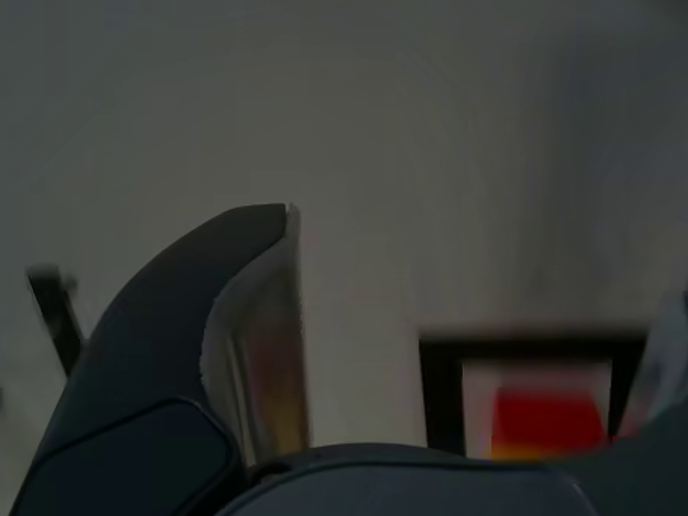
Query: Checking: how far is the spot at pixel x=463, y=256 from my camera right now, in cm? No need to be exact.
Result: Seen from the camera, the spot at pixel x=463, y=256 lies at a depth of 25 centimeters.
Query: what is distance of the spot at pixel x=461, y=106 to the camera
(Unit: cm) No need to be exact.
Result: The camera is separated from the spot at pixel x=461, y=106 by 22 centimeters.
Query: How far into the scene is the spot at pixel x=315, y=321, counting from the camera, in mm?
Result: The spot at pixel x=315, y=321 has a depth from the camera of 270 millimeters.
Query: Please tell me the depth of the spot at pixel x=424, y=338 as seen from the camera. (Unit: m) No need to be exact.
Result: Looking through the camera, the spot at pixel x=424, y=338 is about 0.27 meters away.
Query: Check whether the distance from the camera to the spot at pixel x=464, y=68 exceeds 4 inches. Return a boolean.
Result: true
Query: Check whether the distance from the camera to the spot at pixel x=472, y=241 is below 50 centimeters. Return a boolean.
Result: true
